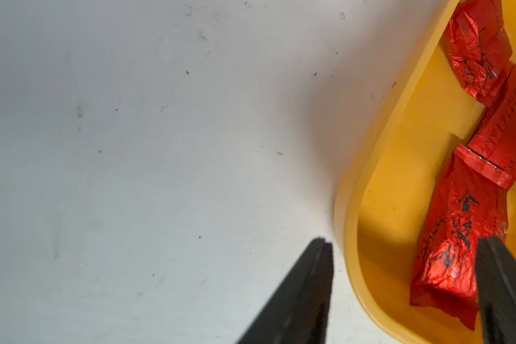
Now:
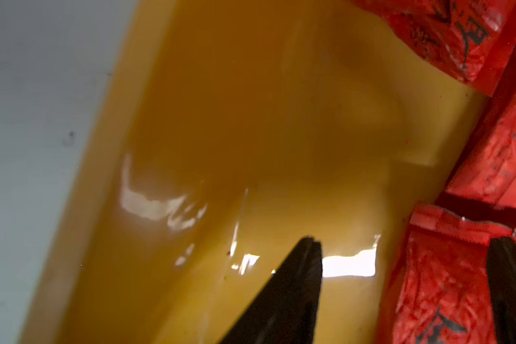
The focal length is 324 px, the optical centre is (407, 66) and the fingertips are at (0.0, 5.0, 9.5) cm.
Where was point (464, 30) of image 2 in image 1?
[486, 71]
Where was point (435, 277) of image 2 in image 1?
[466, 178]
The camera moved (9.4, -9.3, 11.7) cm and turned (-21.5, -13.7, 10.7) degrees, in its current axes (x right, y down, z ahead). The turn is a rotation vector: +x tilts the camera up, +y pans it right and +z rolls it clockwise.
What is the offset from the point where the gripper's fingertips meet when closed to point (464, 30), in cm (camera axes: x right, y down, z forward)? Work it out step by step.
Match in image 1: (486, 71)
Lens distortion: small
With the camera's turn undone = (486, 71) rotated by (21.5, 13.7, -10.7) degrees = (573, -88)
Parallax in y = -88 − 30 = -118 px
Pixels from centre = -88 − 66 = -154 px
Depth = (focal length × move down − pixels from centre × move ahead) ÷ parallax = (324 × (-9.3) − (-154) × 11.7) ÷ (-118) = (-3013.2 − (-1801.8)) ÷ (-118) = -1211.4 ÷ (-118) = 10.3 cm
Right of the camera = (x − centre x) × depth ÷ focal length = (464 − 407) × 10.3 ÷ 324 = 1.8 cm
Down from the camera = (y − centre y) × depth ÷ focal length = (30 − 66) × 10.3 ÷ 324 = -1.1 cm
From the fingertips = (right, down, depth) − fingertips = (1.8, -1.1, 10.3) − (0.0, 5.0, 9.5) = (1.8, -6.1, 0.8) cm
Between the fingers? no
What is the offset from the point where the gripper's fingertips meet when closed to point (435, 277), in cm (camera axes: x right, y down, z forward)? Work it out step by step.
Match in image 1: (466, 178)
Lens distortion: small
With the camera's turn undone = (466, 178) rotated by (21.5, 13.7, -10.7) degrees = (556, 35)
Parallax in y = 35 − 277 = -242 px
Pixels from centre = 35 − 66 = -31 px
Depth = (focal length × move down − pixels from centre × move ahead) ÷ parallax = (324 × (-9.3) − (-31) × 11.7) ÷ (-242) = (-3013.2 − (-362.7)) ÷ (-242) = -2650.5 ÷ (-242) = 11.0 cm
Right of the camera ≈ 0.9 cm
Down from the camera ≈ 6.7 cm
From the fingertips = (right, down, depth) − fingertips = (0.9, 6.7, 11.0) − (0.0, 5.0, 9.5) = (0.9, 1.7, 1.5) cm
Between the fingers? no
